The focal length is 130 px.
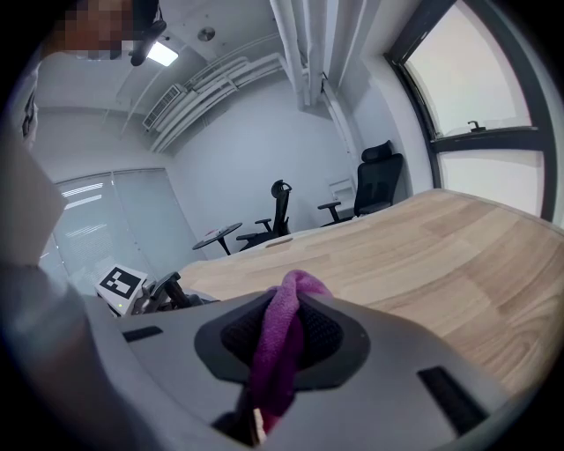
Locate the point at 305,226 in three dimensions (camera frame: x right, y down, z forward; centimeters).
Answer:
(31.7, 0.7, 211.2)

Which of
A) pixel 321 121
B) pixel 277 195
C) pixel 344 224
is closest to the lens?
pixel 344 224

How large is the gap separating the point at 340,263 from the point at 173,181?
10.182 feet

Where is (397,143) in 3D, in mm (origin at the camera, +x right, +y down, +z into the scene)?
(884, -657, 759)

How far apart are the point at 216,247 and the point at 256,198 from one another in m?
1.317

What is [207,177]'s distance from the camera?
207.5 cm

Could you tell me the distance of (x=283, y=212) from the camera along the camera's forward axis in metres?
1.408

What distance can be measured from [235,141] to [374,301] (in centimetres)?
241.5

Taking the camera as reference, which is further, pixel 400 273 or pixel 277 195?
pixel 277 195

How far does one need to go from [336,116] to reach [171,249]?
10.179ft

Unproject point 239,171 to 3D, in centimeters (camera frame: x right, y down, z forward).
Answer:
(-73.9, -88.1, 197.4)

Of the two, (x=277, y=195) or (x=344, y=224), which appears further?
(x=277, y=195)

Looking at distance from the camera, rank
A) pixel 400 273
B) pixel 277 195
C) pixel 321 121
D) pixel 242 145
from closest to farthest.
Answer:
pixel 400 273
pixel 277 195
pixel 321 121
pixel 242 145

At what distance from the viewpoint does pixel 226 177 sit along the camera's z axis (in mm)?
2031

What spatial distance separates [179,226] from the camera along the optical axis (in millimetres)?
2091

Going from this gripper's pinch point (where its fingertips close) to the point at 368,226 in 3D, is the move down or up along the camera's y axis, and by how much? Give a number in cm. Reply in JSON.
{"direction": "up", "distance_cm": 5.2}

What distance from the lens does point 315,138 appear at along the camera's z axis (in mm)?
1672

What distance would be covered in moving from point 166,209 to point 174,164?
0.974 metres

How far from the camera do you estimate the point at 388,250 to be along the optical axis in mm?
222

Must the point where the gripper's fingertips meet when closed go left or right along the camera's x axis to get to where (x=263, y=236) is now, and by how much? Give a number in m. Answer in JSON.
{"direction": "left", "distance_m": 0.255}

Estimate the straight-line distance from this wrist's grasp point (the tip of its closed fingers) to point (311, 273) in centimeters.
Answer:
17.4

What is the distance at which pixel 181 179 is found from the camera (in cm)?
214.6

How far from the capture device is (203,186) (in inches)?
83.80

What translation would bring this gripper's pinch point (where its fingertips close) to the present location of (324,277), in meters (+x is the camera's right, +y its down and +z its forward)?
(0.081, 0.043, 0.131)

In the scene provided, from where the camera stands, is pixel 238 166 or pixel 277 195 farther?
pixel 238 166

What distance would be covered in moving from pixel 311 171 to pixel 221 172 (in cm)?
146.2

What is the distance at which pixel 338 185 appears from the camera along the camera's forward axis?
181.8 cm
